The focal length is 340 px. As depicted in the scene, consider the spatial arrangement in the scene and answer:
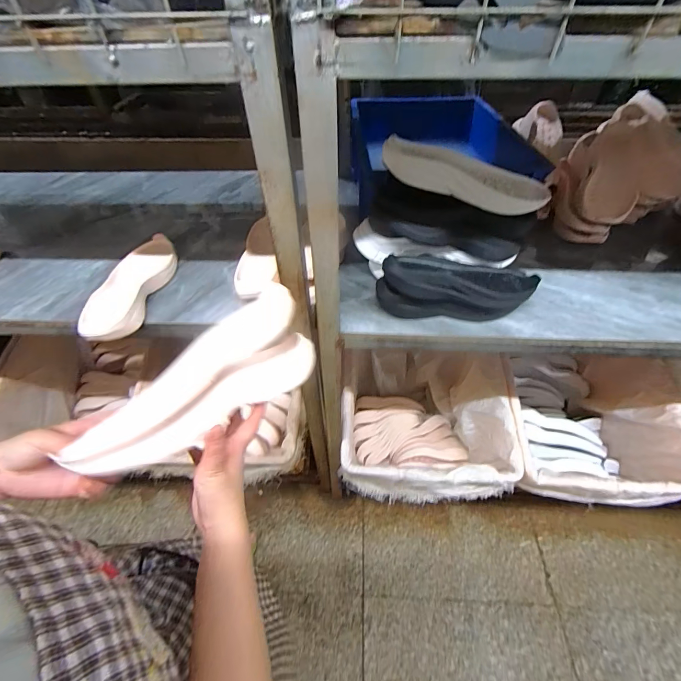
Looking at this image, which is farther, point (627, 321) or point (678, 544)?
point (678, 544)

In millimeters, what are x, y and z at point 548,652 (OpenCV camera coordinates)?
(634, 950, 1021)

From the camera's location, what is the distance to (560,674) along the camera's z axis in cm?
99.1

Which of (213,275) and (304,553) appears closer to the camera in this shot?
(213,275)

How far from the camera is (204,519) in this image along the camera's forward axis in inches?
13.16

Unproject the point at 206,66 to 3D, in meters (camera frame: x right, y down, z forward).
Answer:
(-0.128, -0.262, 0.321)

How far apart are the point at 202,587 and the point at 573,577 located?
135.2 centimetres

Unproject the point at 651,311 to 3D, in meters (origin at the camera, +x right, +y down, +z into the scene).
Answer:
(0.566, -0.053, 0.609)

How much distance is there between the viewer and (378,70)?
12.14 inches

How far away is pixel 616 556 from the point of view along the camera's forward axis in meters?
1.168

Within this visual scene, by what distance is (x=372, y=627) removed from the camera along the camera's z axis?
41.46 inches

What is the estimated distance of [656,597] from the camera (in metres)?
1.097

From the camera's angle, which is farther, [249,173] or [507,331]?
[249,173]

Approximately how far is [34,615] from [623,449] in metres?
1.417

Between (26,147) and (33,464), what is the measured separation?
2.405m

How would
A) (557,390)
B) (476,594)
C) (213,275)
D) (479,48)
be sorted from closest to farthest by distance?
(479,48), (213,275), (476,594), (557,390)

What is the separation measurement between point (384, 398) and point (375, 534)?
483mm

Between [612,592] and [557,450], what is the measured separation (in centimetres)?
54.1

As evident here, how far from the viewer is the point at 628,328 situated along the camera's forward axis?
1.915 feet

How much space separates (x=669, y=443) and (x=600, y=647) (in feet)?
2.189

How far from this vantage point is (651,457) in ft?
3.233

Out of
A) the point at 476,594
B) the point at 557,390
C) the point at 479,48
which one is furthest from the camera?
the point at 557,390

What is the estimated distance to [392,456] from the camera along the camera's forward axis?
1159mm
